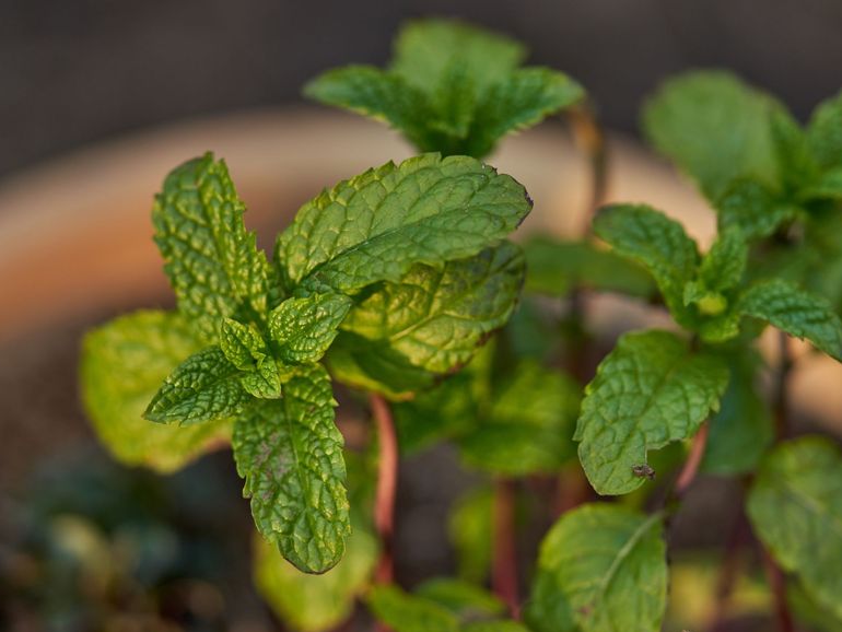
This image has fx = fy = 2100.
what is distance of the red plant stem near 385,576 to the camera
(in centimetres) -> 30.7 cm
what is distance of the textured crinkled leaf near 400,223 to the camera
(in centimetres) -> 26.1 cm
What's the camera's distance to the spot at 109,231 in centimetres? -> 43.9 cm
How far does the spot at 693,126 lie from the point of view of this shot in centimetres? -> 30.4 cm
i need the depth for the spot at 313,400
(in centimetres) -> 26.7 cm
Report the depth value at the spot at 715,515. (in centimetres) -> 43.3 cm
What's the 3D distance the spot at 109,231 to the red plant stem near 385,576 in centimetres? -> 15.6 cm
